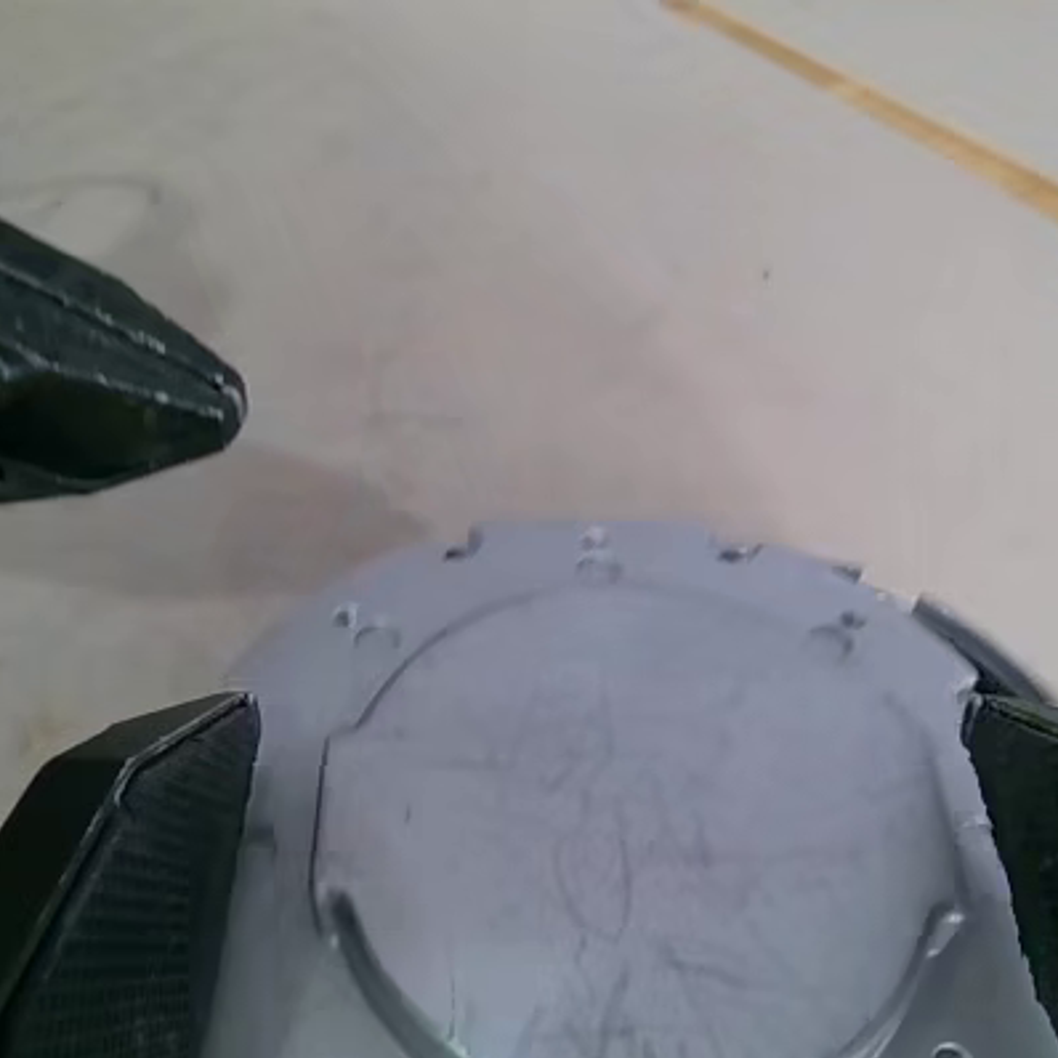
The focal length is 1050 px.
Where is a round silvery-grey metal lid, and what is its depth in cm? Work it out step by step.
Position in the image: (626, 963)
Opposite edges: (238, 897), (1004, 900)
Span in pixels = √((1004 - 238)² + (900 - 897)²) = 766 px
Physical span ≈ 6.8 cm
Depth = focal length · physical span / span in pixels = 1050 · 6.8 / 766 = 9.3 cm
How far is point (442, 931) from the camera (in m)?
0.086
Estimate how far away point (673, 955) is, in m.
0.086
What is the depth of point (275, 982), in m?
0.088
